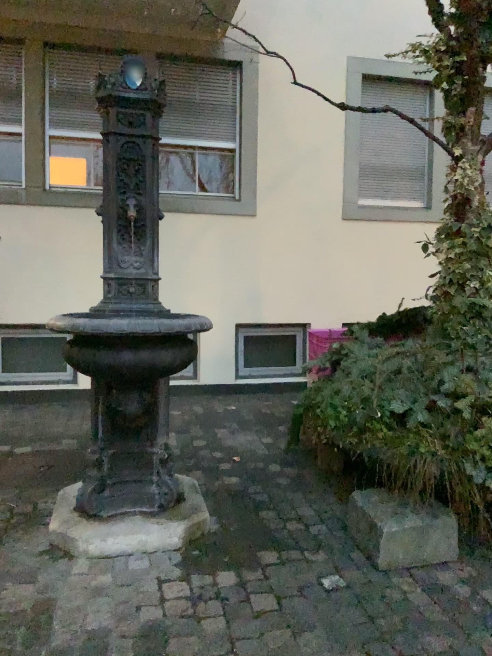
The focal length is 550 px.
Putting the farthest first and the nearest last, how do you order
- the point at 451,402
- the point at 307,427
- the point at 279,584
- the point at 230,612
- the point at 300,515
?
the point at 307,427 > the point at 300,515 > the point at 451,402 > the point at 279,584 > the point at 230,612

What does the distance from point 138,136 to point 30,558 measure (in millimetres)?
1898

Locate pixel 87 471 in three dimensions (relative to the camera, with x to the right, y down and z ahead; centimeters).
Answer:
(-73, 70, 253)

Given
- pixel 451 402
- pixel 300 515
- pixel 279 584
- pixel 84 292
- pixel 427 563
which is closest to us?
pixel 279 584

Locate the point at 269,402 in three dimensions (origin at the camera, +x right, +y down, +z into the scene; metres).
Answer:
(0.22, 0.73, 4.89)

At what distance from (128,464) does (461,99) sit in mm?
2613

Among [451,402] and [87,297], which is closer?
[451,402]

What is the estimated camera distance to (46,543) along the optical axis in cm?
238

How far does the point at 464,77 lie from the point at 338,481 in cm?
235

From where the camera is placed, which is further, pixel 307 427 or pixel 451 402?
pixel 307 427

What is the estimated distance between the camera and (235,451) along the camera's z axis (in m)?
3.61

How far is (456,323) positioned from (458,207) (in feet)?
2.33

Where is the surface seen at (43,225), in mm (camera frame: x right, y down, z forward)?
(-1756, -831, 4762)

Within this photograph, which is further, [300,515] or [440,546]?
[300,515]

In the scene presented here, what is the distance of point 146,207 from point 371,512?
66.5 inches

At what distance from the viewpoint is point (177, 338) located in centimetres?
211

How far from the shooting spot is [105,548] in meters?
2.31

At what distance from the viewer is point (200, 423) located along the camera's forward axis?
4180mm

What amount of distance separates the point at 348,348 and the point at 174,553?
5.16 ft

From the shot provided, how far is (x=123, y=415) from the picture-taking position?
89.4 inches

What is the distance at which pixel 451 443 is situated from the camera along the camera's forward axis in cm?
236

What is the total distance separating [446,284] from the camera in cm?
319

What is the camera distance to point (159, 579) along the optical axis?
84.6 inches
